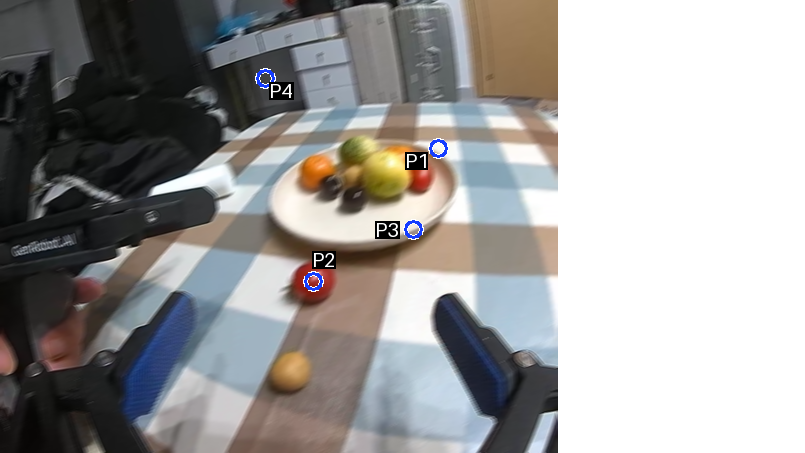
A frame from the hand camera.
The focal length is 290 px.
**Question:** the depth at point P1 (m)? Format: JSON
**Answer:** {"estimate_m": 0.367}

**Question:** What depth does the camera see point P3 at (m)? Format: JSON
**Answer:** {"estimate_m": 0.222}

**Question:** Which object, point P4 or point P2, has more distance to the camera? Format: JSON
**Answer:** {"estimate": "point P4"}

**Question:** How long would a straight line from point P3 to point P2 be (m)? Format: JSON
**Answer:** {"estimate_m": 0.093}

